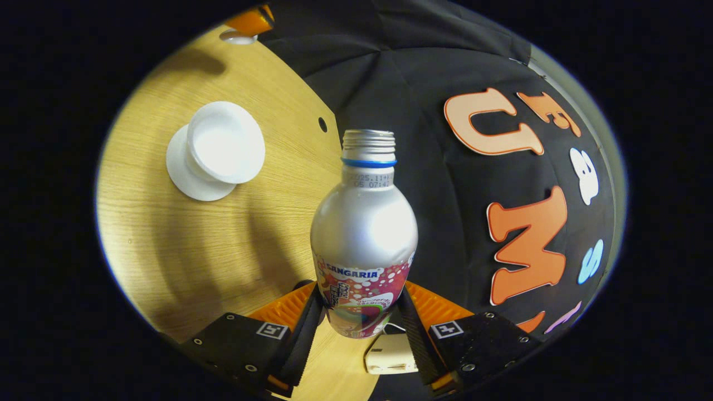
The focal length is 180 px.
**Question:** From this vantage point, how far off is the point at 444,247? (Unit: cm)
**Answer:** About 38.9 centimetres

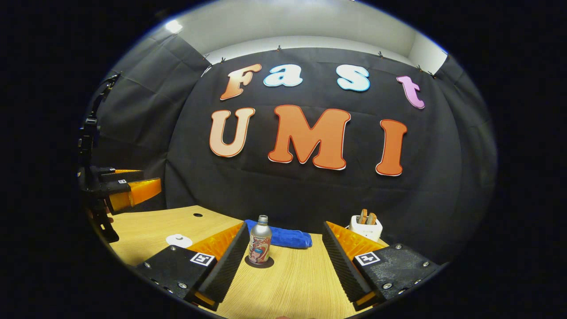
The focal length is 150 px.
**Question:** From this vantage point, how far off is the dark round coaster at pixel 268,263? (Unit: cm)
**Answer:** About 32.2 centimetres

